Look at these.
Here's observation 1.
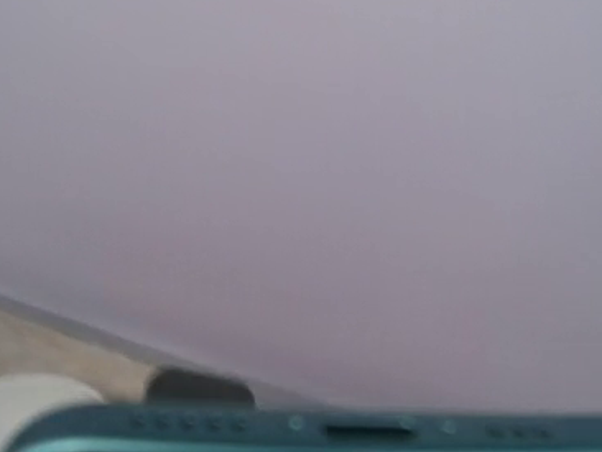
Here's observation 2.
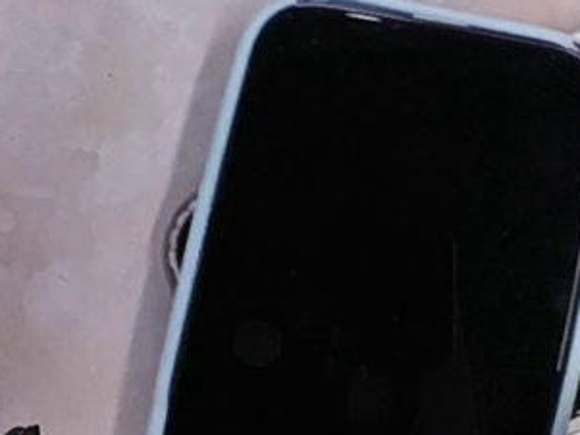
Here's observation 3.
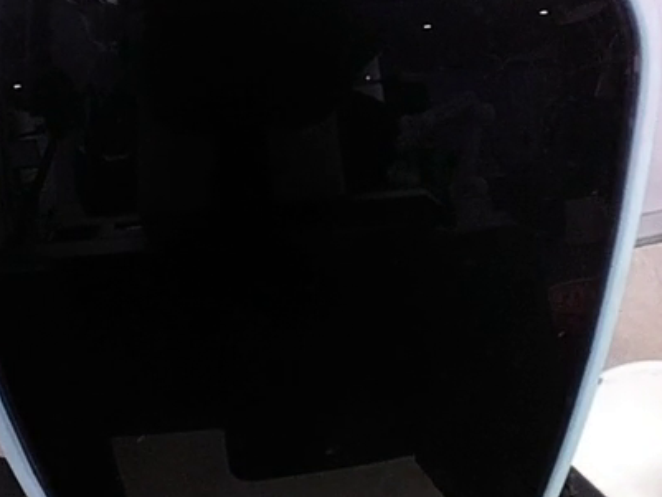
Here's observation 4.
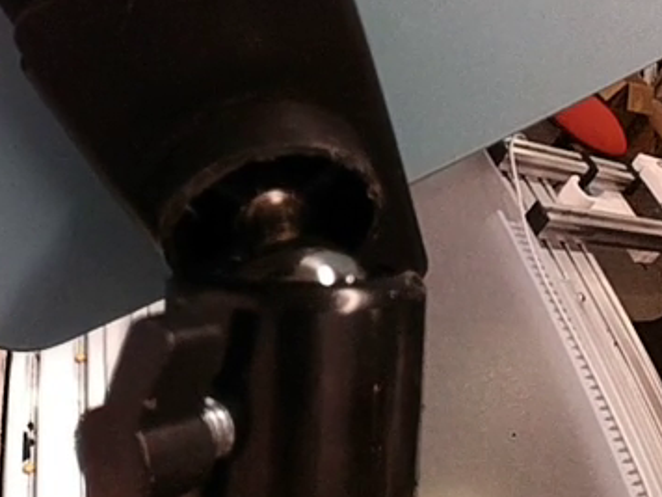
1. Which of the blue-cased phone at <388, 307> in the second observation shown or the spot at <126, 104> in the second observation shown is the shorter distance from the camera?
The blue-cased phone at <388, 307> in the second observation shown
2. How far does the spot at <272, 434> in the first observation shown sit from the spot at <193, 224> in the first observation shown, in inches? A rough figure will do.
24 inches
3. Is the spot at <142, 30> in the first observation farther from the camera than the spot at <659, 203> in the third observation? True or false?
True
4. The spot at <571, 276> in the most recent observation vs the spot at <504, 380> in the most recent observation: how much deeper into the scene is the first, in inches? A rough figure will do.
6 inches
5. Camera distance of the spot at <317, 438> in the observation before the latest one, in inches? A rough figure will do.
3 inches
